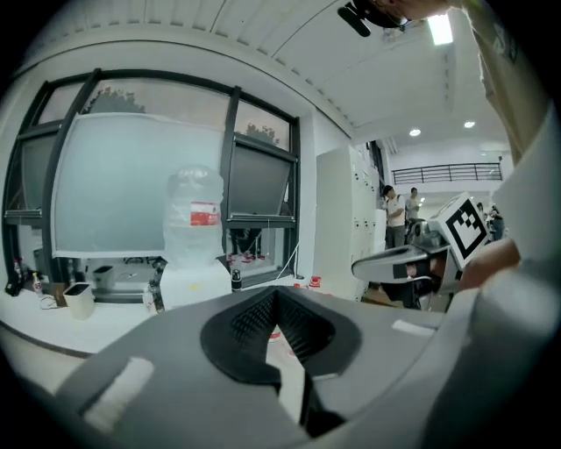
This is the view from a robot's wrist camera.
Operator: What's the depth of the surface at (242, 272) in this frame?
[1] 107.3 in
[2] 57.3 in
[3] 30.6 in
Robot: 2
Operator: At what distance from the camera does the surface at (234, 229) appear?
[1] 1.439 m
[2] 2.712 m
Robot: 1
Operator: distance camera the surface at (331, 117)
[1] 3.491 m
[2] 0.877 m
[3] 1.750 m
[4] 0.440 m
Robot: 3
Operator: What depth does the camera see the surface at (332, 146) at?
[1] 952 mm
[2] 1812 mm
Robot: 2
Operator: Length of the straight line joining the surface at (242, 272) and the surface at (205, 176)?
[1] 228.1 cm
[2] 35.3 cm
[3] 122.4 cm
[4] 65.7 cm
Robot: 3
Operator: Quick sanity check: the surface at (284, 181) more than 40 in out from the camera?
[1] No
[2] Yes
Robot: 2
